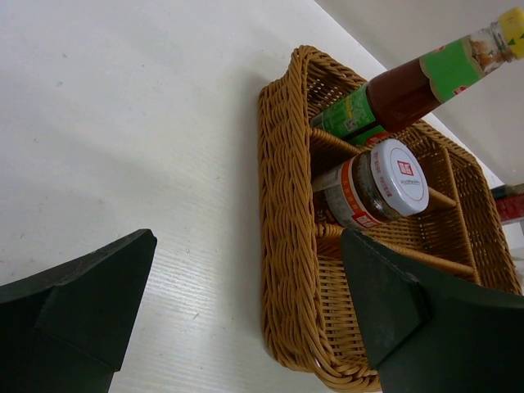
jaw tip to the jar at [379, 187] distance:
0.130 meters
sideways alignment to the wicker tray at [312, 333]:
right by 0.040 meters
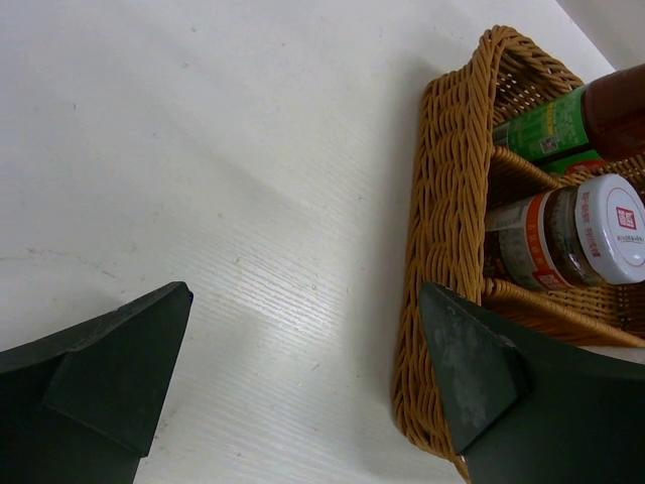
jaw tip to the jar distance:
0.158 meters
